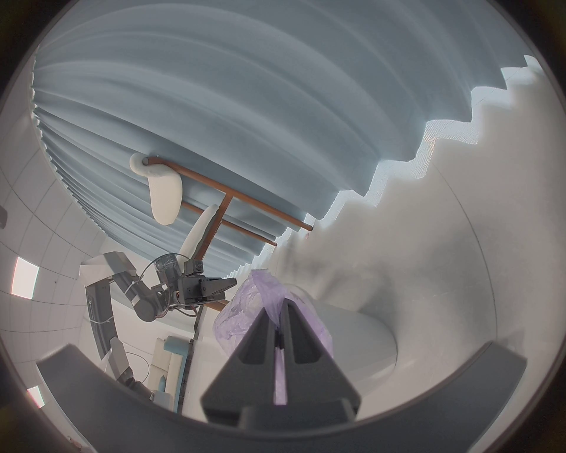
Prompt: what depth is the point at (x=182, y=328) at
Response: ~2466 millimetres

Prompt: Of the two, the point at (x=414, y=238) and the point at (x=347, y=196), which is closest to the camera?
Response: the point at (x=414, y=238)

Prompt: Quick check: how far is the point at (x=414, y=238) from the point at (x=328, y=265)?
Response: ~281 millimetres

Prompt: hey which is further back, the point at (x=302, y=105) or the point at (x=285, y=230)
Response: the point at (x=285, y=230)

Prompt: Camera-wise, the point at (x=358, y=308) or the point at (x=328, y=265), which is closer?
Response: the point at (x=358, y=308)

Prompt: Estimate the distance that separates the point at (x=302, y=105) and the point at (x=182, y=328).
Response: ~3853 millimetres

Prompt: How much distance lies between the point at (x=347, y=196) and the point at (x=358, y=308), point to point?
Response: ~391 millimetres

